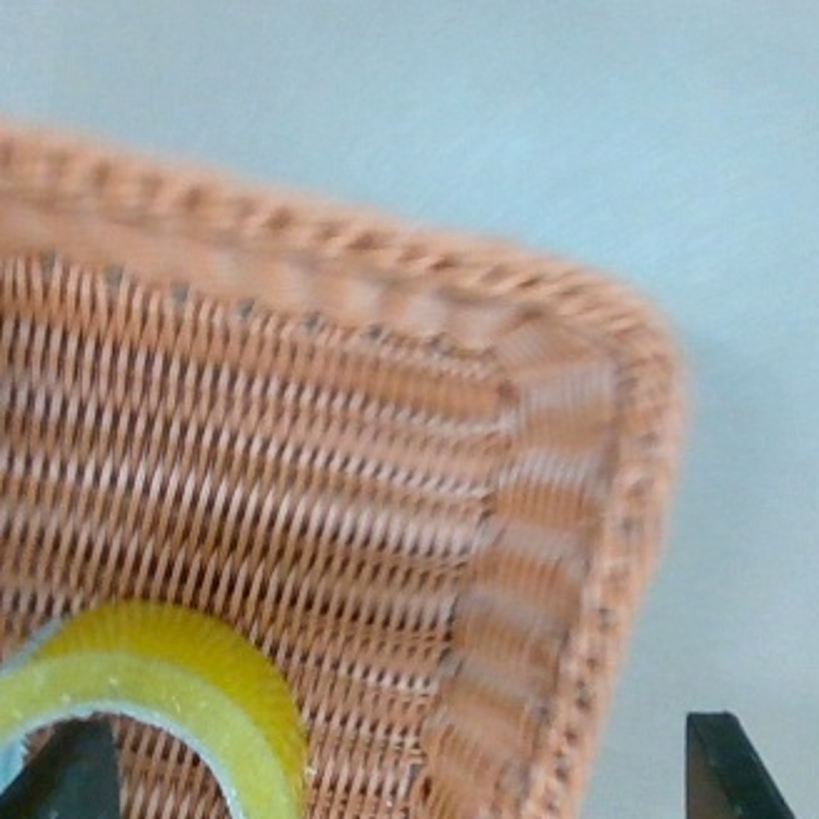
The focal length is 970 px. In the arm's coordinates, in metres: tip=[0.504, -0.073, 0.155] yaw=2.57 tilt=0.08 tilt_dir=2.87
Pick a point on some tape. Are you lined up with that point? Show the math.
Tape: at (163, 665)
Going straight down, the gripper lands at: (392, 519)
Offset right in the picture ≈ -0.061 m
Offset up in the picture ≈ -0.022 m
Picture right, in the arm's axes = (cos(yaw), sin(yaw)) = (cos(2.57), sin(2.57)) = (-0.841, 0.541)
Picture up, in the arm's axes = (-sin(yaw), cos(yaw)) = (-0.541, -0.841)
Move = offset right × picture right + offset up × picture up = -0.061 × (-0.841, 0.541) + (-0.022) × (-0.541, -0.841) = (0.063, -0.014) m
New position = tip + move = (0.504, -0.073) + (0.063, -0.014) = (0.567, -0.087) m
Length of the move = √(0.063² + (-0.014)²) = 0.065 m
Lined up (within 0.02 m)? 0.065 ≥ 0.02, so no
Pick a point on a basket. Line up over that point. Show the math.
Basket: at (46, 375)
Going straight down, the gripper lands at: (392, 519)
Offset right in the picture ≈ -0.108 m
Offset up in the picture ≈ 0.049 m
Picture right, in the arm's axes = (cos(yaw), sin(yaw)) = (cos(2.57), sin(2.57)) = (-0.841, 0.541)
Picture up, in the arm's axes = (-sin(yaw), cos(yaw)) = (-0.541, -0.841)
Move = offset right × picture right + offset up × picture up = -0.108 × (-0.841, 0.541) + 0.049 × (-0.541, -0.841) = (0.064, -0.100) m
New position = tip + move = (0.504, -0.073) + (0.064, -0.100) = (0.568, -0.173) m
Length of the move = √(0.064² + (-0.100)²) = 0.119 m
Lined up already (within 0.02 m)? 0.119 ≥ 0.02, so no
